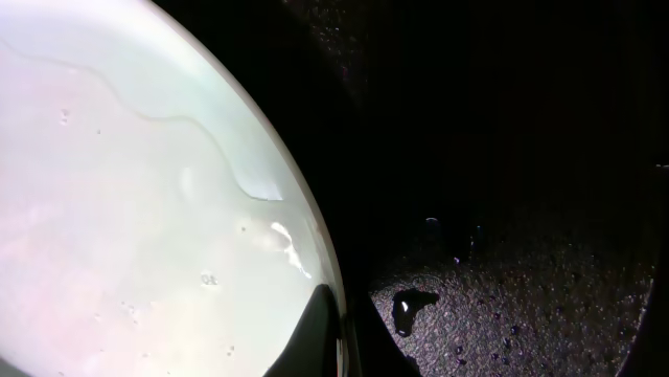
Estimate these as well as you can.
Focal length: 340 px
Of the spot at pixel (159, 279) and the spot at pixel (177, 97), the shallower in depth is the spot at pixel (177, 97).
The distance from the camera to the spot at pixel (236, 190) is 100 millimeters.
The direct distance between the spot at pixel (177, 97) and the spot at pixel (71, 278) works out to 85 millimeters.
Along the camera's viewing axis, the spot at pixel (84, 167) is 110 millimeters out.
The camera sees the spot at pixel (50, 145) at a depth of 109 millimeters.
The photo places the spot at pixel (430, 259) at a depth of 95 millimeters.
